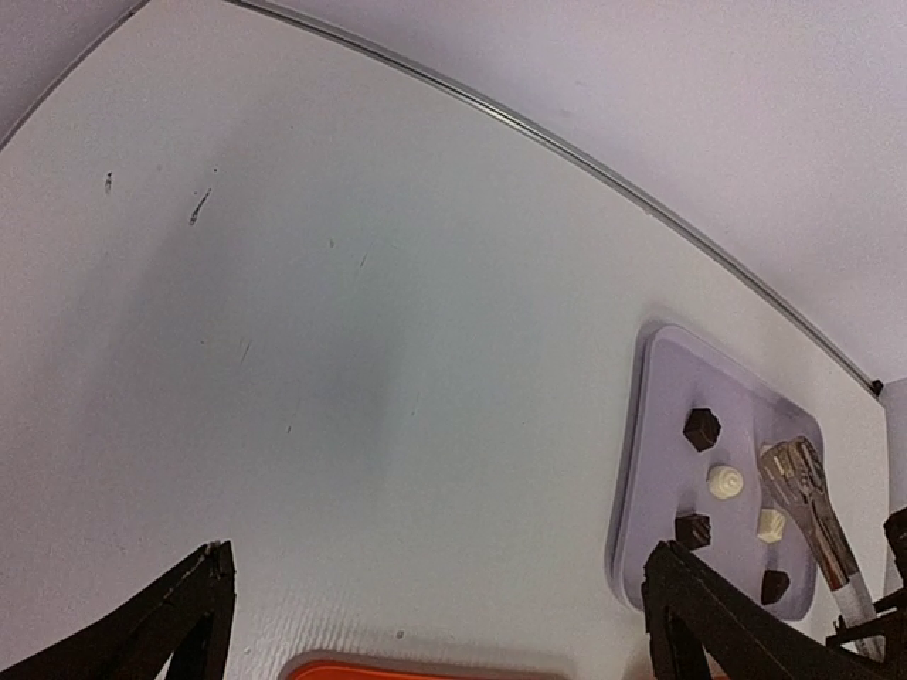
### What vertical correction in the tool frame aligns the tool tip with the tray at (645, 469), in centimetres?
For the arm to point straight at the tray at (645, 469), its up/down shift in the gripper's frame is 13.2 centimetres down.

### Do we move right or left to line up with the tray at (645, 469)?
To grasp the tray at (645, 469), the jaws have to slide right.

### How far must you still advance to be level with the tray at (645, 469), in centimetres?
The gripper's remaining advance to be level with the tray at (645, 469) is 17.7 centimetres.

